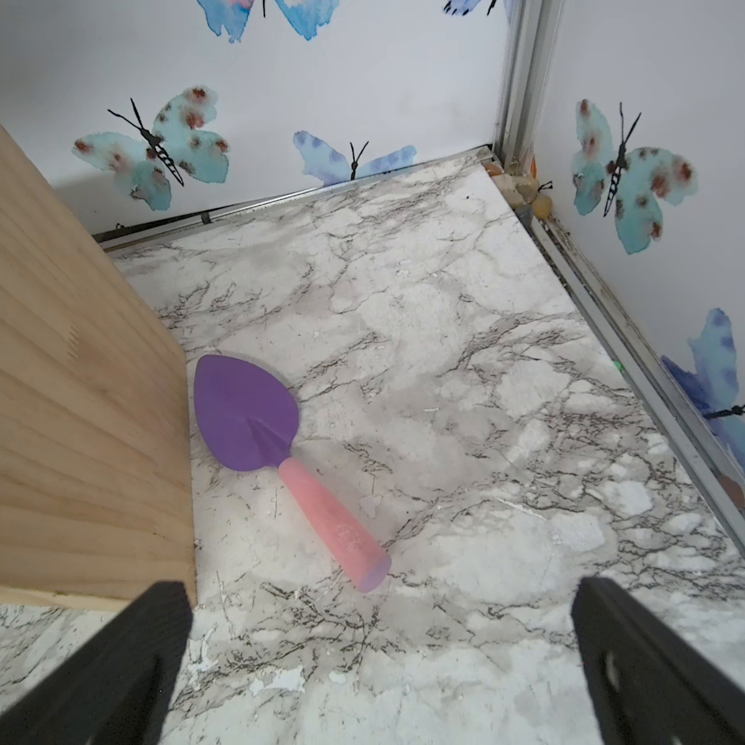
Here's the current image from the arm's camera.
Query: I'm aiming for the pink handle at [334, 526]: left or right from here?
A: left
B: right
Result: A: left
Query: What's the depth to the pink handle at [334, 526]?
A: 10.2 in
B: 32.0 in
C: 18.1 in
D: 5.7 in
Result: A: 10.2 in
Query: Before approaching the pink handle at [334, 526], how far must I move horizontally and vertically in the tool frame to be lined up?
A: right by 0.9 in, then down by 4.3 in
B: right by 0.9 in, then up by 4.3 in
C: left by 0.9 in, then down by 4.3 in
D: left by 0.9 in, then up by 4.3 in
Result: C: left by 0.9 in, then down by 4.3 in
